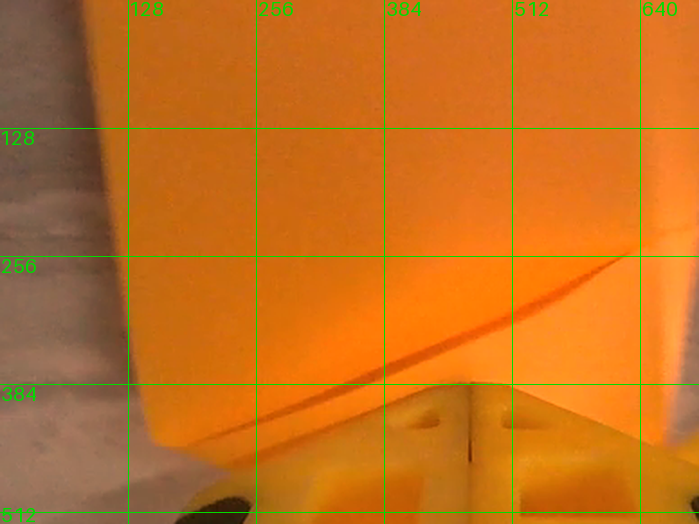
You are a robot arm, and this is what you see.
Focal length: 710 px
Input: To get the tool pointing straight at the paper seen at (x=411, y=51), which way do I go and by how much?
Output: 0.6 cm to the left and 5.0 cm up, roughly.
